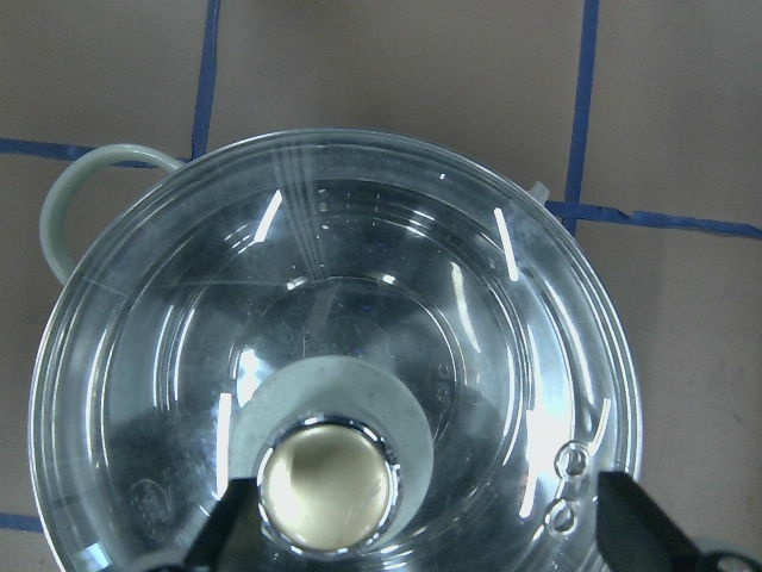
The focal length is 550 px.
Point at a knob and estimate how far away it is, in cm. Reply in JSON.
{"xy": [328, 482], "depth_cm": 16.1}
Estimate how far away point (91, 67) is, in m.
0.349
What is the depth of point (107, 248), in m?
0.215
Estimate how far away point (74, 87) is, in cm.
34.9
